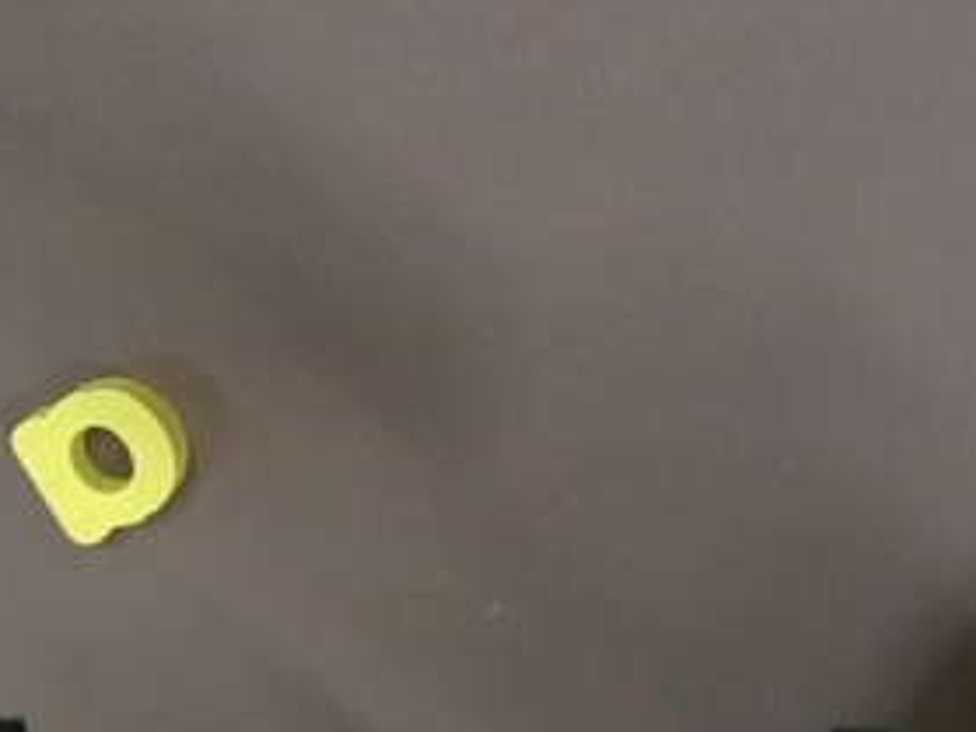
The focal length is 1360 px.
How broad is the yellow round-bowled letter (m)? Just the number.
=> 0.028
